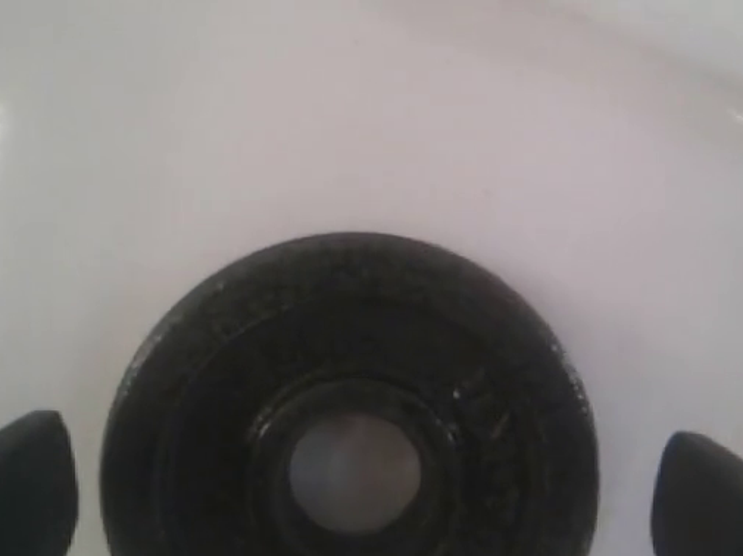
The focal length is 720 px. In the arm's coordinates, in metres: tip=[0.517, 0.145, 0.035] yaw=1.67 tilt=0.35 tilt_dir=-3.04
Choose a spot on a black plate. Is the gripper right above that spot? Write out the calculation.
Black plate: at (199, 487)
Where the gripper would land: (375, 476)
Offset right in the picture ≈ -0.034 m
Offset up in the picture ≈ -0.001 m
Picture right, in the arm's axes = (cos(yaw), sin(yaw)) = (cos(1.67), sin(1.67)) = (-0.099, 0.995)
Picture up, in the arm's axes = (-sin(yaw), cos(yaw)) = (-0.995, -0.099)
Move = offset right × picture right + offset up × picture up = -0.034 × (-0.099, 0.995) + (-0.001) × (-0.995, -0.099) = (0.004, -0.034) m
New position = tip + move = (0.517, 0.145) + (0.004, -0.034) = (0.521, 0.111) m
Distance to move = √(0.004² + (-0.034)²) = 0.034 m
Lined up (within 0.02 m)? 0.034 ≥ 0.02, so no
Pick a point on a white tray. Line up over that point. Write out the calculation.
White tray: at (355, 119)
Where the gripper would land: (375, 476)
Offset right in the picture ≈ -0.007 m
Offset up in the picture ≈ 0.076 m
Picture right, in the arm's axes = (cos(yaw), sin(yaw)) = (cos(1.67), sin(1.67)) = (-0.099, 0.995)
Picture up, in the arm's axes = (-sin(yaw), cos(yaw)) = (-0.995, -0.099)
Move = offset right × picture right + offset up × picture up = -0.007 × (-0.099, 0.995) + 0.076 × (-0.995, -0.099) = (-0.075, -0.014) m
New position = tip + move = (0.517, 0.145) + (-0.075, -0.014) = (0.442, 0.131) m
Distance to move = √((-0.075)² + (-0.014)²) = 0.076 m
Already lined up (within 0.02 m)? 0.076 ≥ 0.02, so no
